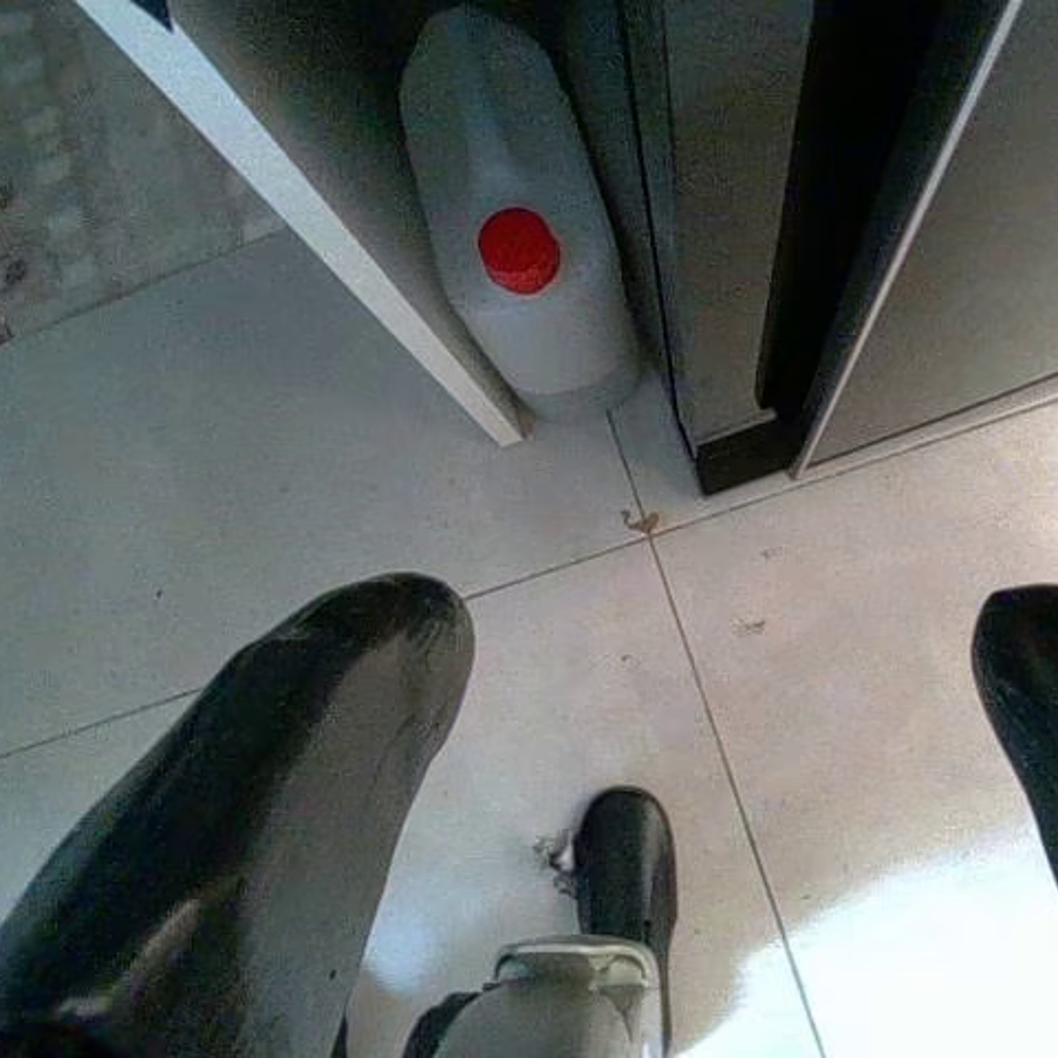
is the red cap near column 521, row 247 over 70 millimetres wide No
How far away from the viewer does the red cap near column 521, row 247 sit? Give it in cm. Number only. 49.2
